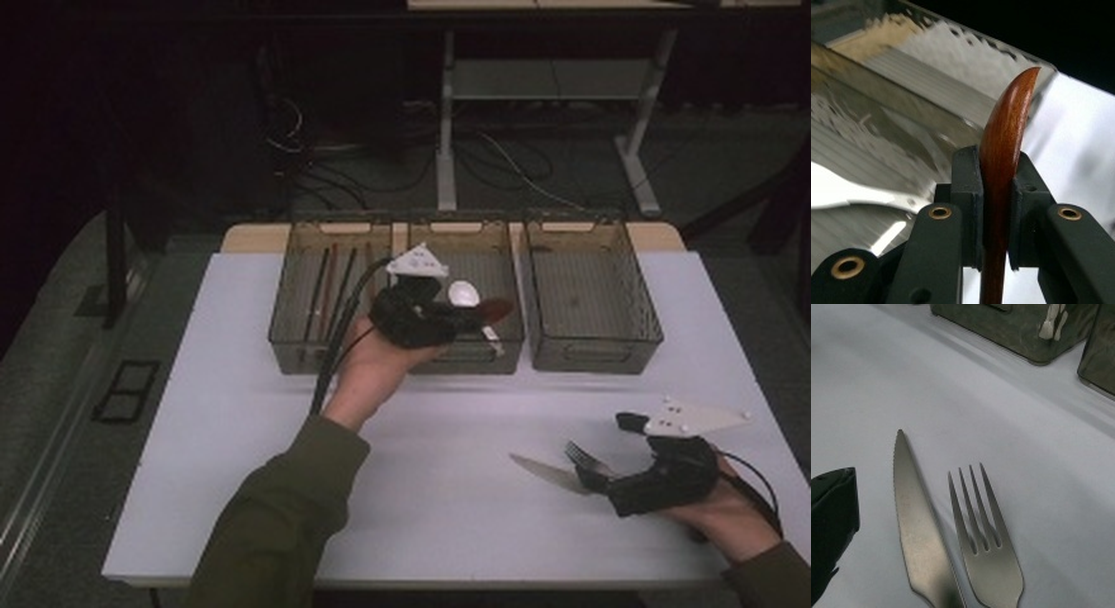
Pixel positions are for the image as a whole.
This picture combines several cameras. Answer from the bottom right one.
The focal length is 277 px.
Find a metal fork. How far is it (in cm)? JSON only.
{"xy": [987, 551], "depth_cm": 12.8}
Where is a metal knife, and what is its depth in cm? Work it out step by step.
Position in the image: (915, 537)
Edges: (898, 524), (934, 515)
Span in pixels = √((934 − 898)² + (524 − 515)²) = 37 px
Actual span ≈ 1.8 cm
Distance from the camera = focal length × actual span / span in pixels = 277 × 1.8 / 37 = 13.5 cm
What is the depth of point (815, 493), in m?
0.066
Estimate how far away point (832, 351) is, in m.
0.255
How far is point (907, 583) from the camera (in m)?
0.122
